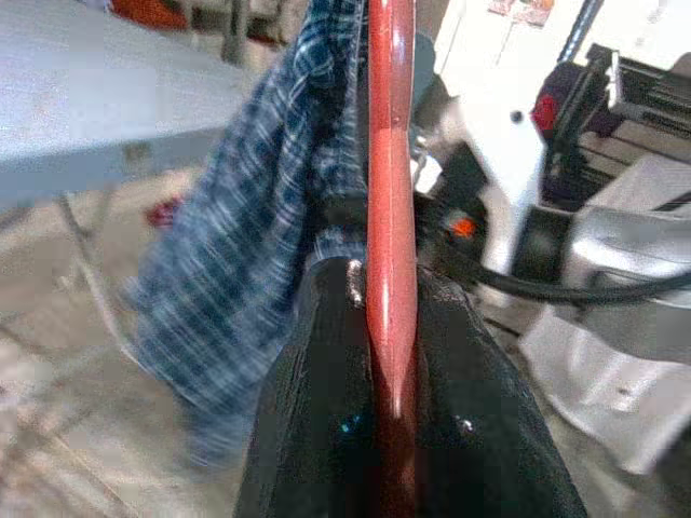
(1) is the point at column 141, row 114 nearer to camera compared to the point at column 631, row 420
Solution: Yes.
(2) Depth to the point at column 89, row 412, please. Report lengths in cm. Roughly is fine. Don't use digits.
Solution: Ninety-one centimetres.
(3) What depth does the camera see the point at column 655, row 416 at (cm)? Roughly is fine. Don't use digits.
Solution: Ninety-eight centimetres.
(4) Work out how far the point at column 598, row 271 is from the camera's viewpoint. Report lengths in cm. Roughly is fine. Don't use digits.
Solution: Twenty-one centimetres.
